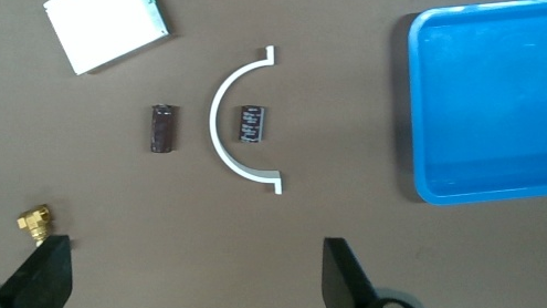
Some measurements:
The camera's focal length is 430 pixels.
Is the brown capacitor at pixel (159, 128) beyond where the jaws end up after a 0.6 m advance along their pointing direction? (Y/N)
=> N
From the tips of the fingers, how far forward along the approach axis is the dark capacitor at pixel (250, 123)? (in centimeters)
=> 40.1
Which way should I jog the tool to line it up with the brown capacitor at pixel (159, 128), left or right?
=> left
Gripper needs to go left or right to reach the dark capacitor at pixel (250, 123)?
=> right
